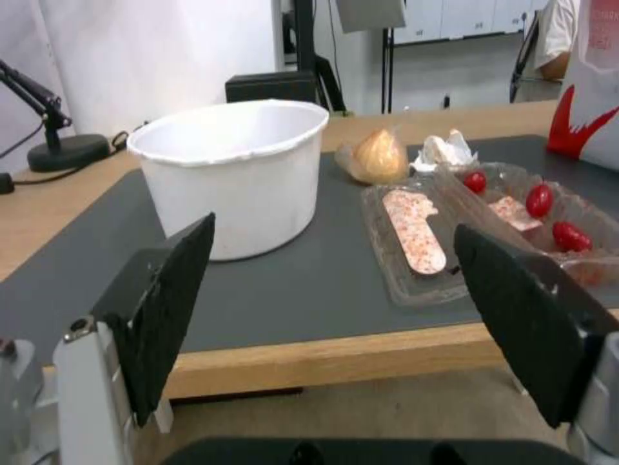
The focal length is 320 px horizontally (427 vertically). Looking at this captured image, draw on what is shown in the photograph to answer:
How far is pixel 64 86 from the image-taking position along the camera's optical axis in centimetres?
79.9

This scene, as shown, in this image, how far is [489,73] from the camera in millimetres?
2970

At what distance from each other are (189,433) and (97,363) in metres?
1.17

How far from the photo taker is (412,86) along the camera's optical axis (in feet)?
9.71

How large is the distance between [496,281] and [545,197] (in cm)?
28.3

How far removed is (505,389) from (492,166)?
0.97m

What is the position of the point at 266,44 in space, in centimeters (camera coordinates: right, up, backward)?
(-10.6, 35.8, -78.5)

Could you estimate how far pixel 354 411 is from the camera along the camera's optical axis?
1.08 meters

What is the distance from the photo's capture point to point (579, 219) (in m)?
0.29

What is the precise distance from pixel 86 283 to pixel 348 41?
2866 millimetres

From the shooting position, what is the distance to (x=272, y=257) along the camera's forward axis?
33.0 centimetres

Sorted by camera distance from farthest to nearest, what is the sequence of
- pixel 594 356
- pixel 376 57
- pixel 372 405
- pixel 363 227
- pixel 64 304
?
pixel 376 57 > pixel 372 405 > pixel 363 227 > pixel 64 304 > pixel 594 356

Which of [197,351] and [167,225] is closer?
[197,351]

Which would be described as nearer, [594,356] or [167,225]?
[594,356]

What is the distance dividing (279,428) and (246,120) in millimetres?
858

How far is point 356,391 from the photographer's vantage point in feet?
3.74

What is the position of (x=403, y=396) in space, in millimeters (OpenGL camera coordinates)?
(338, -434, -1115)

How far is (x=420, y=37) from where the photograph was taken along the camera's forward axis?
266.6cm

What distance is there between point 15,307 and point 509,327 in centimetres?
38.5

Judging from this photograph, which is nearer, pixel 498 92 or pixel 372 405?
pixel 372 405

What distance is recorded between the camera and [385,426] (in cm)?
103.8

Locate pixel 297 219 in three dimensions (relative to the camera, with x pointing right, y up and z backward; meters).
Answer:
(-0.012, 0.012, -0.340)

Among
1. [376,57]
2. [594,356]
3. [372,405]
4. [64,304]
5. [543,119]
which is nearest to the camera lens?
[594,356]
